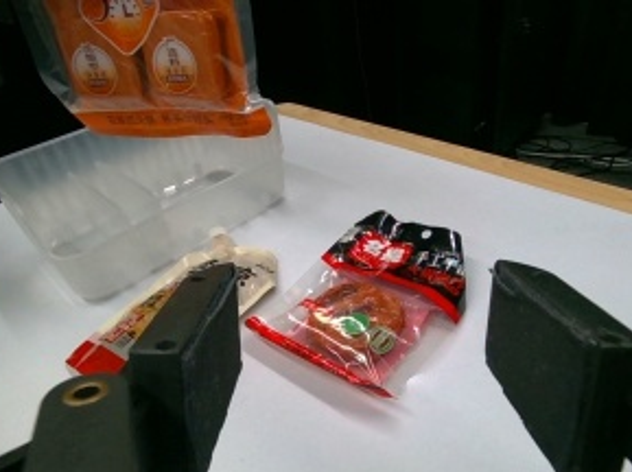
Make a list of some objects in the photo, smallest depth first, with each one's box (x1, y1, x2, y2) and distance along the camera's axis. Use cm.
1. red snack package: [247, 210, 466, 398]; 30.9 cm
2. beige snack package: [66, 227, 278, 374]; 31.8 cm

